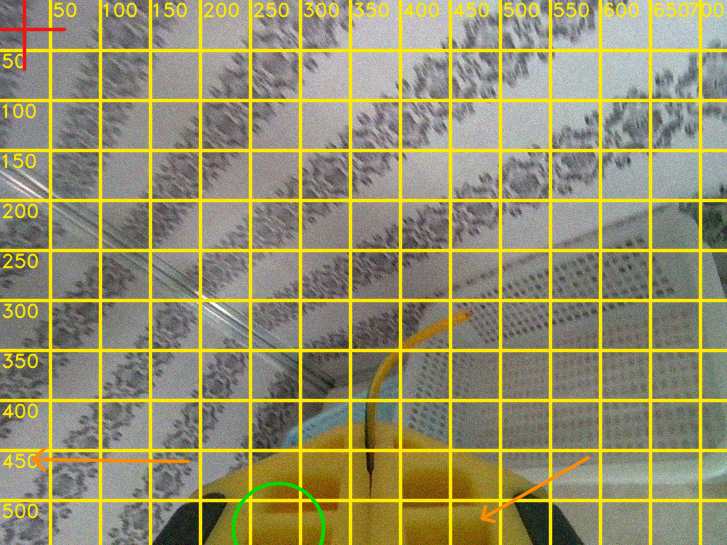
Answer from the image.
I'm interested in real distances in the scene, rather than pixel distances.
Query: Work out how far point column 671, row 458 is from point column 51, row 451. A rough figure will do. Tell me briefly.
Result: Somewhere around 80 cm.
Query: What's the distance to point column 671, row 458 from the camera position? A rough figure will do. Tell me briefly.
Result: 40 cm.
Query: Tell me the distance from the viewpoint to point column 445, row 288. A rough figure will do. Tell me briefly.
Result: 65 cm or so.
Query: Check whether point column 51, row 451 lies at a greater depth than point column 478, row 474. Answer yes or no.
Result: yes
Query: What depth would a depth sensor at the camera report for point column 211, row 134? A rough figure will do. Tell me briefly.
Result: Its depth is about 57 cm.
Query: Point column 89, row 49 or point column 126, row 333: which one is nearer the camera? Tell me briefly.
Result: Point column 89, row 49, I think.
